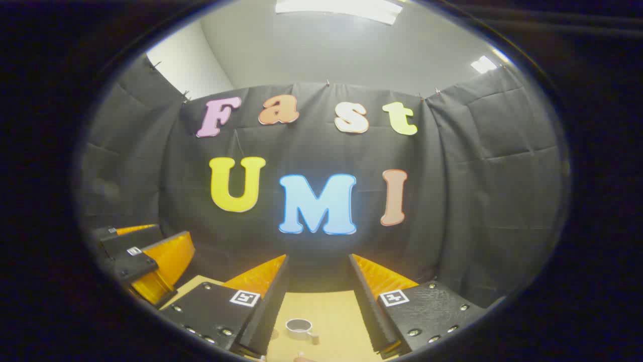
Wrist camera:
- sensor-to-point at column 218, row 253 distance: 64 centimetres
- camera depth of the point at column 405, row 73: 160 centimetres
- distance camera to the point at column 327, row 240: 70 centimetres
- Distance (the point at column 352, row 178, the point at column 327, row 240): 35 centimetres
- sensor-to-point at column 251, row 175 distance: 75 centimetres
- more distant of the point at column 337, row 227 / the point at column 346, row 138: The point at column 346, row 138
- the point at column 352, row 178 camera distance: 76 centimetres
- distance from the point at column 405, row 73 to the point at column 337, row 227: 254 centimetres
